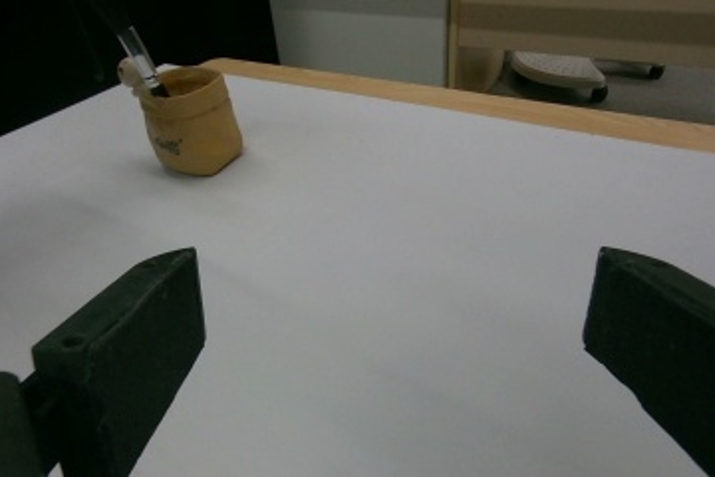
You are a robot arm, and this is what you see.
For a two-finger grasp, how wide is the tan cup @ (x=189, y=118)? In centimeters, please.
Roughly 8 centimeters

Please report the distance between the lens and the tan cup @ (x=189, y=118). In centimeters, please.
Roughly 36 centimeters

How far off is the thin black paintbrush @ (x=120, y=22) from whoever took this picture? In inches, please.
Roughly 13 inches

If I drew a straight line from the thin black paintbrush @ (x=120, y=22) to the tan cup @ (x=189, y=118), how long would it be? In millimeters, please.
Roughly 81 millimeters

